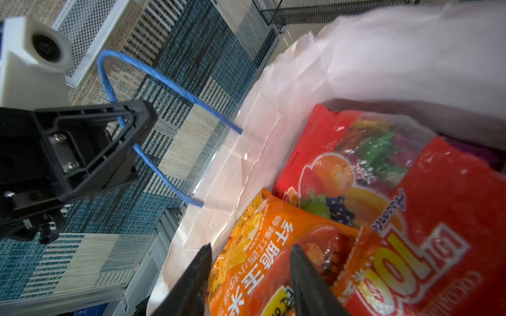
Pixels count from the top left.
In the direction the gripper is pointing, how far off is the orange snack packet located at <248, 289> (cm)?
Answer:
about 1.5 cm
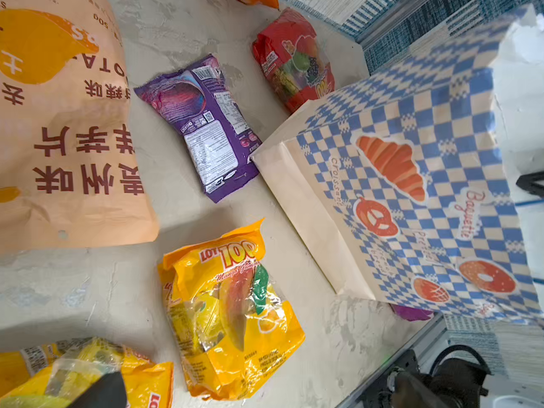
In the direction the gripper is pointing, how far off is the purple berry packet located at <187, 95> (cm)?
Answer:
about 32.3 cm
